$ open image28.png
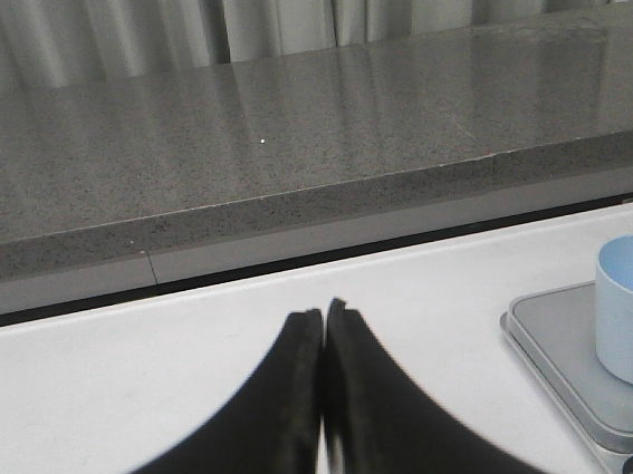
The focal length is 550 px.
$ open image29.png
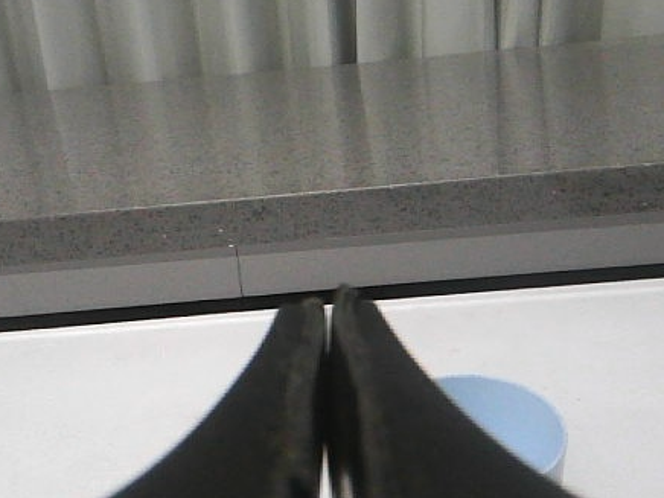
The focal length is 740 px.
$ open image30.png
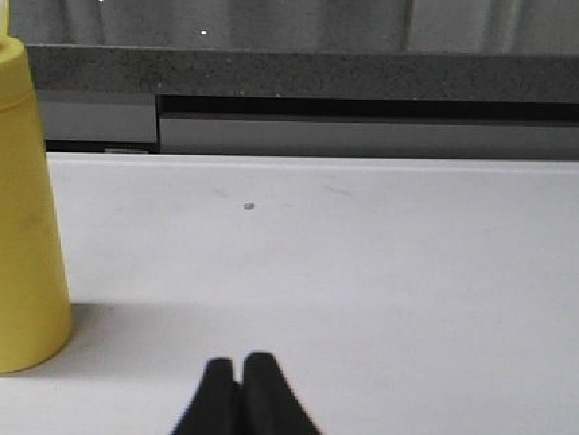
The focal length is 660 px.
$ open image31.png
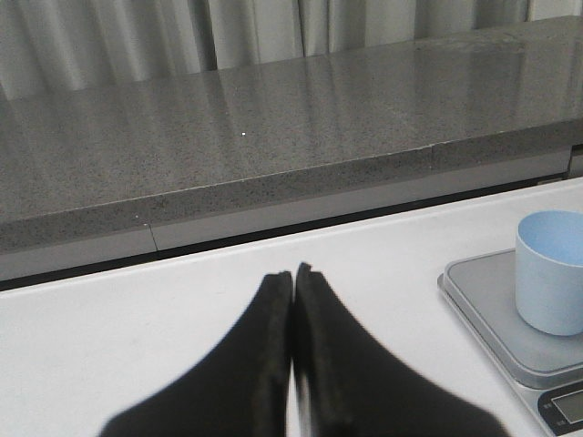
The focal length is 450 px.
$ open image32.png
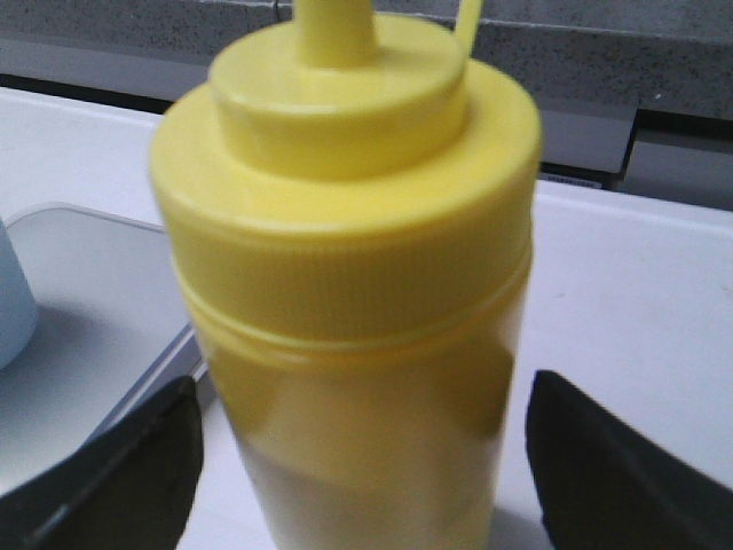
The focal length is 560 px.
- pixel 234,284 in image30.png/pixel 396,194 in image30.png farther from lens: pixel 396,194 in image30.png
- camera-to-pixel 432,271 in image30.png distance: 0.439 m
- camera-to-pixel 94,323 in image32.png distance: 0.237 m
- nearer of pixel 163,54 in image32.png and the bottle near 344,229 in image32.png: the bottle near 344,229 in image32.png
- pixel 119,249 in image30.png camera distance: 0.444 m
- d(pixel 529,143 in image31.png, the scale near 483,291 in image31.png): 0.276 m
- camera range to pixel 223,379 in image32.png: 0.096 m
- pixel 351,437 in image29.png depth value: 0.093 m
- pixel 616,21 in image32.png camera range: 0.296 m
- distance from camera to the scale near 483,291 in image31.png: 0.419 m
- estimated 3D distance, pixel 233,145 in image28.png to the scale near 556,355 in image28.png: 0.438 m
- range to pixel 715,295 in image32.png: 0.274 m
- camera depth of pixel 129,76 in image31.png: 1.061 m
